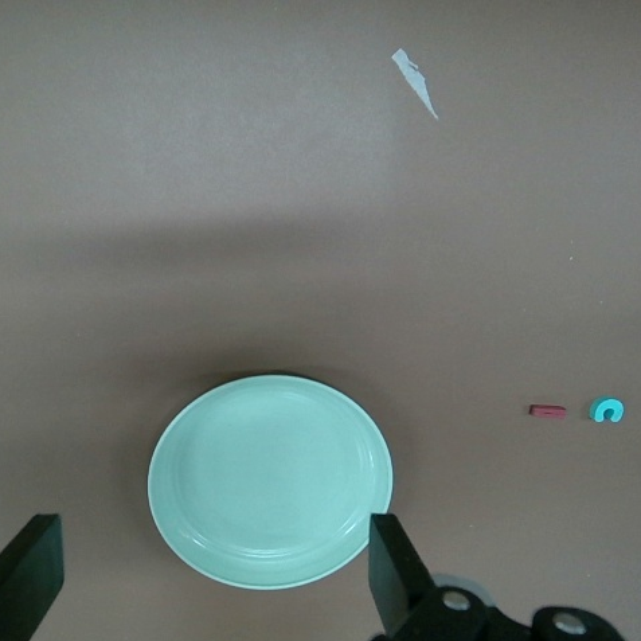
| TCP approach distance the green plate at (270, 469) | 266mm. |
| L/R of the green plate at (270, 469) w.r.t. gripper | Right. |
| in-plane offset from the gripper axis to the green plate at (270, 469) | 27mm to the right, 80mm down. |
